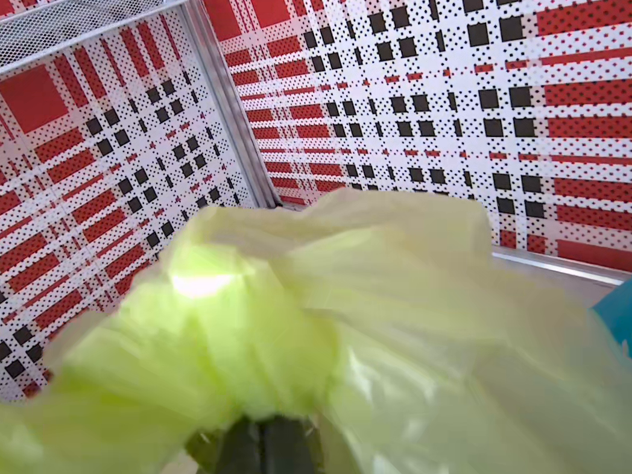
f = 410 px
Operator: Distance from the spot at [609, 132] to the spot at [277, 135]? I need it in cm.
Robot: Roughly 45.9 cm.
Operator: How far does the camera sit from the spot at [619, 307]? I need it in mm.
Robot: Roughly 301 mm.
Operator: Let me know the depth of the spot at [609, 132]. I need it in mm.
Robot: Roughly 420 mm.
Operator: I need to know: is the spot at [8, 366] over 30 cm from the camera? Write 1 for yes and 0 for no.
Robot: 1
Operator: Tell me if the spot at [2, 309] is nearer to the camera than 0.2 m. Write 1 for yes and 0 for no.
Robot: 0
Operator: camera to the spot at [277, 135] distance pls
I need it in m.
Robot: Roughly 0.713 m.
